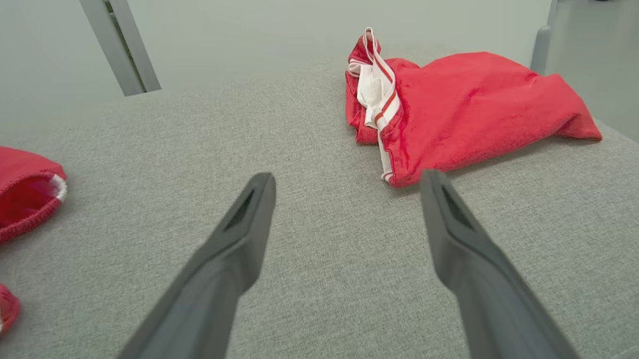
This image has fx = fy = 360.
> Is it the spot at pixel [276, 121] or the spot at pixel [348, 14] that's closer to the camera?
the spot at pixel [276, 121]
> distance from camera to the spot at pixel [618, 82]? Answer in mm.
1469 mm
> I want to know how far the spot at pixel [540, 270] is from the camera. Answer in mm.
215 mm
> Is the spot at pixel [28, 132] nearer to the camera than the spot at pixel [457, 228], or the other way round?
the spot at pixel [457, 228]
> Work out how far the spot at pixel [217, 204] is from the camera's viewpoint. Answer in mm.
275 mm
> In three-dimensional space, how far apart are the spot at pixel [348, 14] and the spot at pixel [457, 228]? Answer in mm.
790 mm
